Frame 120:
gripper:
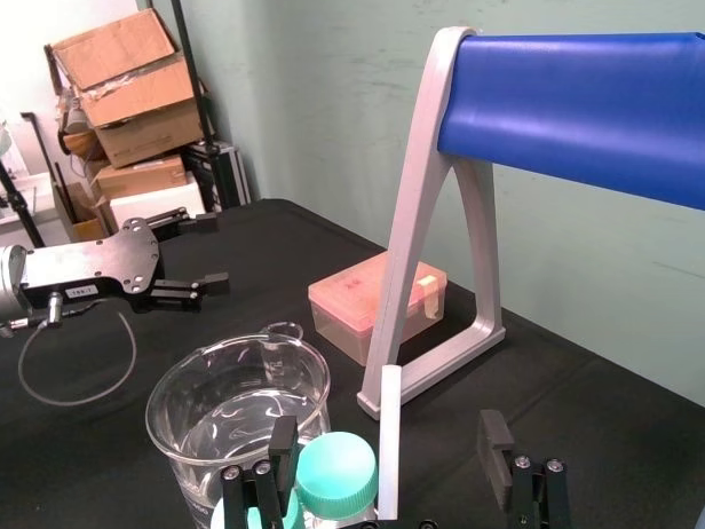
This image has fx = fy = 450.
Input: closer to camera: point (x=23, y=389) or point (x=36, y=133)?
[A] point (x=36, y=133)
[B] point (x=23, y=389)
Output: [B]
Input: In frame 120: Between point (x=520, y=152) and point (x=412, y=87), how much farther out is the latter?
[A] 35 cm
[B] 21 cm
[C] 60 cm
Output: [C]
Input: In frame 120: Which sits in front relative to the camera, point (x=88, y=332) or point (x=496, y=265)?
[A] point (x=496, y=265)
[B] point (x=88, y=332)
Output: [A]
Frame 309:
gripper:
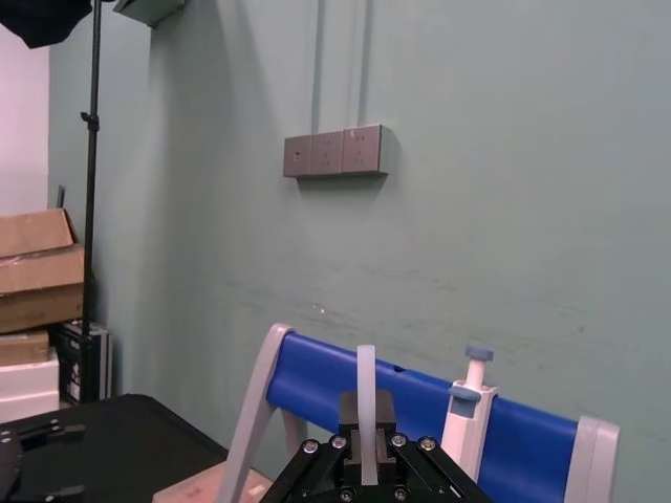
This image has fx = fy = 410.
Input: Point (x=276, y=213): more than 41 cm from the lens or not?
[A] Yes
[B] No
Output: [A]
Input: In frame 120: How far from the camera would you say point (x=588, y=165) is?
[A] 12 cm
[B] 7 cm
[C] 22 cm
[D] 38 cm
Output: [C]
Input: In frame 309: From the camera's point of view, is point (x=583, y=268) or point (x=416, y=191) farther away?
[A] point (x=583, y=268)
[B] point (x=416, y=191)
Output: [B]
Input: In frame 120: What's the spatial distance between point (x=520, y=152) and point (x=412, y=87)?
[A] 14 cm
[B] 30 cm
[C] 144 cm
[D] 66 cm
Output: [D]
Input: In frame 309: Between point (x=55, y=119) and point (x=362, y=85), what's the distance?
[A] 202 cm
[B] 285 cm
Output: [A]
